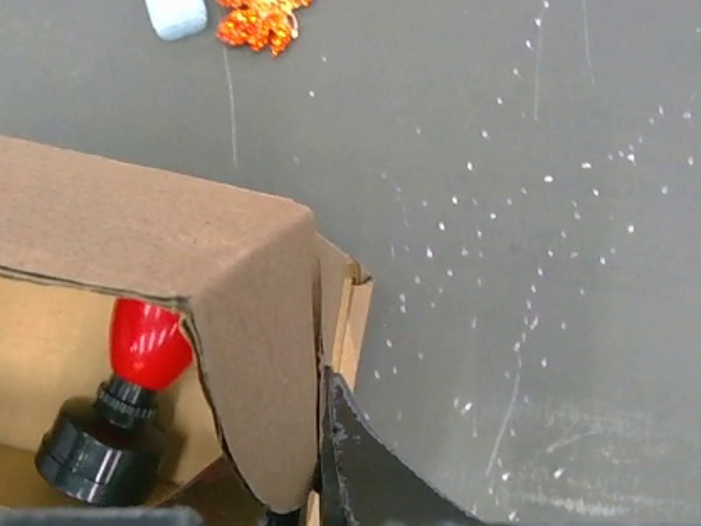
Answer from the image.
line length the surface at (397, 2) to the surface at (320, 441) = 9.0 inches
the surface at (463, 57) ↔ the surface at (511, 281) distance = 3.8 inches
the surface at (276, 27) distance to camera = 11.0 inches
the surface at (511, 281) distance from lens = 10.0 inches
estimated depth of the surface at (693, 466) = 9.2 inches
the surface at (653, 318) depth estimate = 9.7 inches
camera-to-surface at (463, 57) distance = 10.9 inches
distance from camera to the surface at (320, 441) = 4.1 inches
